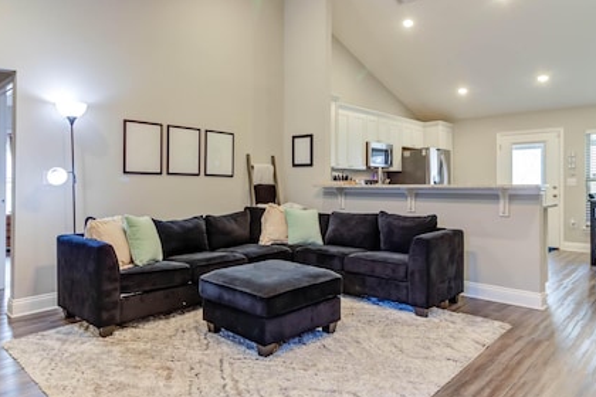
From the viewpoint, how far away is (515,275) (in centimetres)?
432

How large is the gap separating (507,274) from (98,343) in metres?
3.65

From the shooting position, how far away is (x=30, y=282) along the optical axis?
373cm

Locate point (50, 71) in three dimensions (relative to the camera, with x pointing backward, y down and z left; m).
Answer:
(-3.78, -1.15, 2.24)

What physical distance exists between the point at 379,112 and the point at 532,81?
233 centimetres

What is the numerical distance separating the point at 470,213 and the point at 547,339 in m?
1.48

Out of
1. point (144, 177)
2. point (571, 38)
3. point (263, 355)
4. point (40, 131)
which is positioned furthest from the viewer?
point (571, 38)

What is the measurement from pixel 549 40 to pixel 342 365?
5401 mm

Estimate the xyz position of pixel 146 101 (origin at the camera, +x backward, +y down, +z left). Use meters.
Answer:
(-4.51, -1.03, 1.61)

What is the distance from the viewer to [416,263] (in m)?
3.78

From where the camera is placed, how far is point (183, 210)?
4927 mm

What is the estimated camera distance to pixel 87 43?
4.02 meters

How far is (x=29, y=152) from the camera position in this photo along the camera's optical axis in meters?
3.69

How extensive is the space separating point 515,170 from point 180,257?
675 centimetres

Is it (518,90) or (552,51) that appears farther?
(518,90)

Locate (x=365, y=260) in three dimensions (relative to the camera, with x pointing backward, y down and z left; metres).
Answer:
(-4.15, 0.57, -0.61)

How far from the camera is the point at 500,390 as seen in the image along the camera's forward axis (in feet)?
8.38

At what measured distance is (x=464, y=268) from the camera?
4633mm

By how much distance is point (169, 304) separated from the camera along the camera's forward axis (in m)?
3.58

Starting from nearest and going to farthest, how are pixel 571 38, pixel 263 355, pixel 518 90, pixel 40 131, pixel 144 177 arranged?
pixel 263 355, pixel 40 131, pixel 144 177, pixel 571 38, pixel 518 90

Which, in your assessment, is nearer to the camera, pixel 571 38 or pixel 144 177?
pixel 144 177

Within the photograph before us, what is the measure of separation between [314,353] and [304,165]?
313cm
